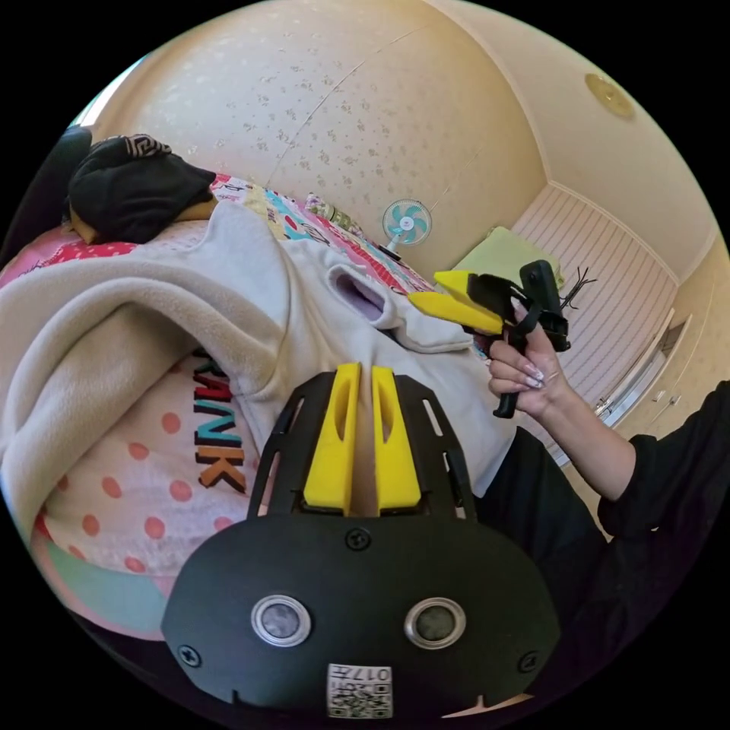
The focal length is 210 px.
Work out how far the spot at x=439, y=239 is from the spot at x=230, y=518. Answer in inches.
Around 94.7 in
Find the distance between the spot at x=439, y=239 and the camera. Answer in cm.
Around 186.6 cm
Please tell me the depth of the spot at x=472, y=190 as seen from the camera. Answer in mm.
Around 1471 mm
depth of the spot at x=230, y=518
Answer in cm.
Around 5.8 cm
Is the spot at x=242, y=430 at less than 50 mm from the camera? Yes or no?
No
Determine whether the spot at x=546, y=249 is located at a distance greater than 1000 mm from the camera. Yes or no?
Yes
